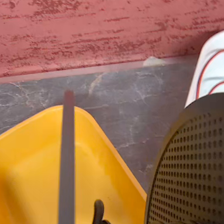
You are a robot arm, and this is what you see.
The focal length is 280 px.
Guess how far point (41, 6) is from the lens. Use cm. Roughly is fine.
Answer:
41 centimeters.
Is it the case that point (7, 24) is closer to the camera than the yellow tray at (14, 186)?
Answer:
No.
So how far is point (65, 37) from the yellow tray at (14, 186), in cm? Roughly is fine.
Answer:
23 centimeters.
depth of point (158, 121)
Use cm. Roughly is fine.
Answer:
41 centimeters.
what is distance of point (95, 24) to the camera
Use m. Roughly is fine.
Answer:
0.44 meters.
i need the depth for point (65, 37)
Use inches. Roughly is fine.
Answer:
18 inches.
